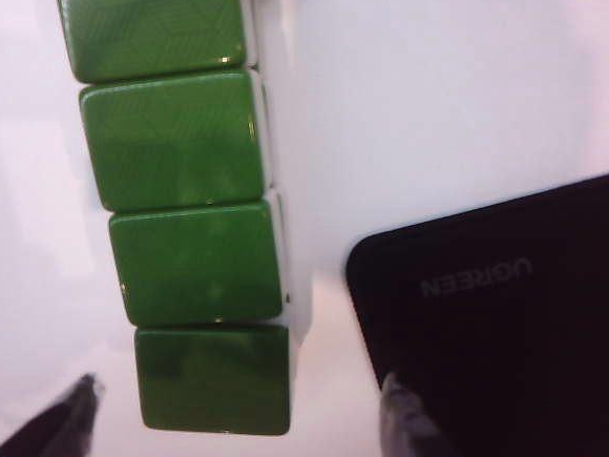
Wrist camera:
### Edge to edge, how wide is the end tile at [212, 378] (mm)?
Maybe 42 mm.

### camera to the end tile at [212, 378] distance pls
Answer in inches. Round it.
The camera is 5 in from the end tile at [212, 378].

